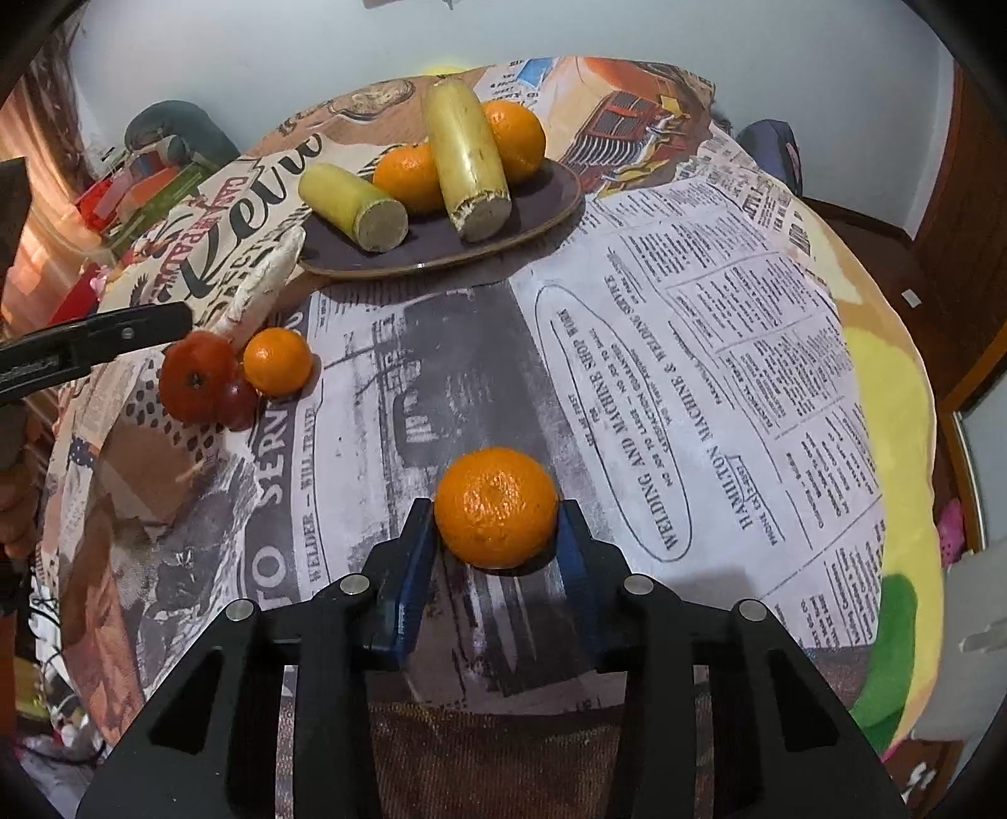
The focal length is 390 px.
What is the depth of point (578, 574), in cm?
8.6
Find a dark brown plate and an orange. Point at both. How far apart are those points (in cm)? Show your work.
Dark brown plate: at (432, 246), depth ~ 21.2 cm
Orange: at (495, 504), depth ~ 10.4 cm
Gap across the image ~ 12.9 cm
Depth gap = 21.2 - 10.4 = 10.8 cm
Total distance = sqrt(gap across the image**2 + depth gap**2) = sqrt(12.9**2 + 10.8**2) = 16.8 cm
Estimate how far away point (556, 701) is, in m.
0.095
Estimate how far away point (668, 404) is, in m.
0.139
